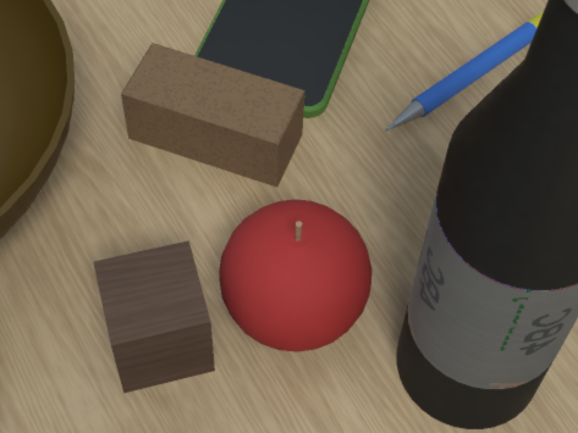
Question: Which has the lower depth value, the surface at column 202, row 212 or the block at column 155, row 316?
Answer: the block at column 155, row 316

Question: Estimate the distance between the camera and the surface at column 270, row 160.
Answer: 18.2 inches

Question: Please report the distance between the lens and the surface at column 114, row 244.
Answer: 18.1 inches

